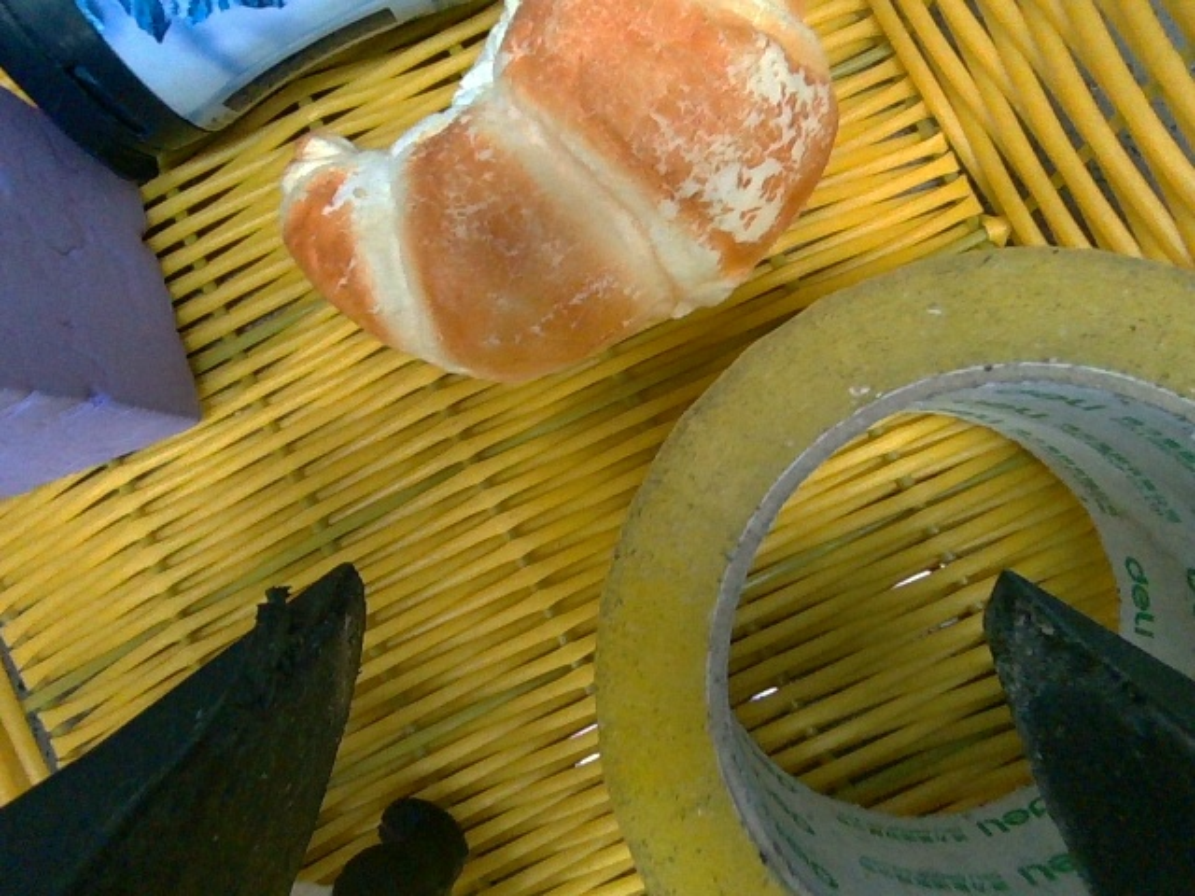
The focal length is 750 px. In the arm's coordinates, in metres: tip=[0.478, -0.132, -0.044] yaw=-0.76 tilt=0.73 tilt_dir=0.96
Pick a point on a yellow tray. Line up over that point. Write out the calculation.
Yellow tray: pixel (475, 499)
Spot straight below the gripper: (671, 593)
Offset right in the image ≈ -0.039 m
Offset up in the image ≈ 0.019 m
Image right, in the arm's axes = (cos(yaw), sin(yaw)) = (cos(-0.76), sin(-0.76)) = (0.725, -0.689)
Image up, in the arm's axes = (-sin(yaw), cos(yaw)) = (0.689, 0.725)
Move = offset right × image right + offset up × image up = -0.039 × (0.725, -0.689) + 0.019 × (0.689, 0.725) = (-0.015, 0.041) m
Goal = tip + move = (0.478, -0.132) + (-0.015, 0.041) = (0.463, -0.091) m
Distance to move = √((-0.015)² + 0.041²) = 0.044 m
Already lined up (within 0.02 m)? 0.044 ≥ 0.02, so no
